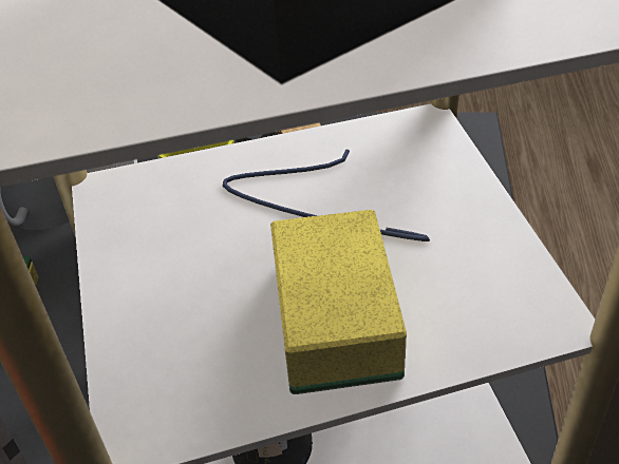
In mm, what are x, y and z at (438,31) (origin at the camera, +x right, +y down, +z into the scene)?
(49, -76, 294)

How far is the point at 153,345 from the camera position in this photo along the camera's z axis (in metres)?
0.437

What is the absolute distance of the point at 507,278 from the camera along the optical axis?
0.457 metres

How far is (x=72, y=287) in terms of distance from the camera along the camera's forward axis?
0.739 meters

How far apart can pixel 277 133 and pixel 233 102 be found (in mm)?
610

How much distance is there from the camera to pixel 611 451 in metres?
1.097

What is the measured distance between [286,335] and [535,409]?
0.311 metres

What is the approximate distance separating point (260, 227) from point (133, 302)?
0.090 meters

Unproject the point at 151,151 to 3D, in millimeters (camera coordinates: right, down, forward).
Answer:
(-51, -26, 258)

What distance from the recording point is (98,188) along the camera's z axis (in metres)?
0.533

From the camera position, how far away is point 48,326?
29.5 cm

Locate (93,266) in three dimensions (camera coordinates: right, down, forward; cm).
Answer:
(-12.9, 2.0, 48.2)

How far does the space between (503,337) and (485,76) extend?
196 millimetres

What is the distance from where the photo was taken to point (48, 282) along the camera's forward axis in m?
0.745

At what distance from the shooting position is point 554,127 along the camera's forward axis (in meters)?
2.213

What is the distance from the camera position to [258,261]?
47.8 centimetres
